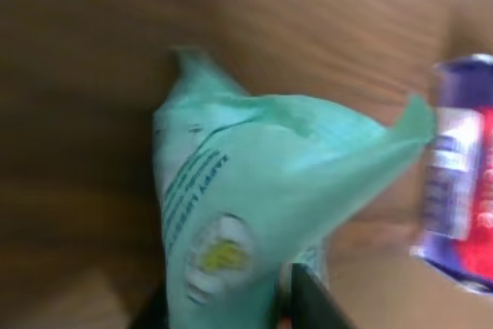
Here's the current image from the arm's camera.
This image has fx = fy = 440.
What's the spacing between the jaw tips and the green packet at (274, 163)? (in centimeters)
3.5 cm.
